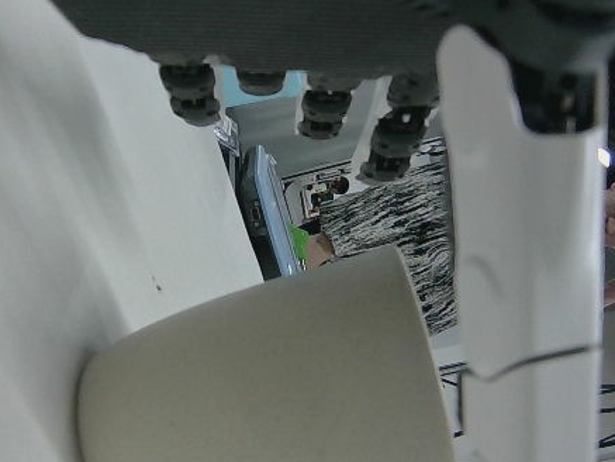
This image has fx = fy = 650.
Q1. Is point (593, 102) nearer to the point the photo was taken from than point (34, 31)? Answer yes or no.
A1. Yes

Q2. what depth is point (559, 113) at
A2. About 7.6 cm

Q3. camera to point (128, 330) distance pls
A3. About 25.8 cm

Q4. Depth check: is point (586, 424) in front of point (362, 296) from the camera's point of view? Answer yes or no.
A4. Yes

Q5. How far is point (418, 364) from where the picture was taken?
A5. About 16.9 cm

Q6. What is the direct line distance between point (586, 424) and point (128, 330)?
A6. About 19.0 cm

